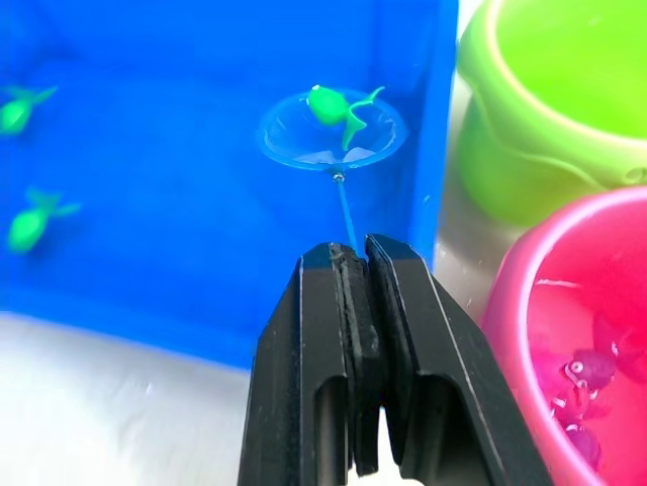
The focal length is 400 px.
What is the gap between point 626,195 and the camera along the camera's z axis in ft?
0.44

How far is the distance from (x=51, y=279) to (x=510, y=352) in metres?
0.22

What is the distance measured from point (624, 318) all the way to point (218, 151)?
227 mm

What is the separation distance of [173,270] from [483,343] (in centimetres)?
17.9

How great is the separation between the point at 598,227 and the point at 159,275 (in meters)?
0.20

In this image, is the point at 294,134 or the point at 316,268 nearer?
the point at 316,268

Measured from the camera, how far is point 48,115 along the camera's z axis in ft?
0.82

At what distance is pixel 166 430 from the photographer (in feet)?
0.62

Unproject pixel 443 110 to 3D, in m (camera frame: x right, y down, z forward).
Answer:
(0.049, -0.053, 0.162)

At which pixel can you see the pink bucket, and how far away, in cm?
(567,333), 18.8 cm

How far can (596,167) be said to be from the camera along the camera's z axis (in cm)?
14.0

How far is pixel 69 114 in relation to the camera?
9.88 inches

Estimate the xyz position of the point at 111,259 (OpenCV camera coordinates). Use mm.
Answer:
(-114, 10, 211)

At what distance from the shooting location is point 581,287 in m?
0.19

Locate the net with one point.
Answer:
[332,129]

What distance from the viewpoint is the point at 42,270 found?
21.1 cm

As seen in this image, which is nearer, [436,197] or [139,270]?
[436,197]

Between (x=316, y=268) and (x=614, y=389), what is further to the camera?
(x=614, y=389)

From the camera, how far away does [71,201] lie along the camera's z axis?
0.735 feet
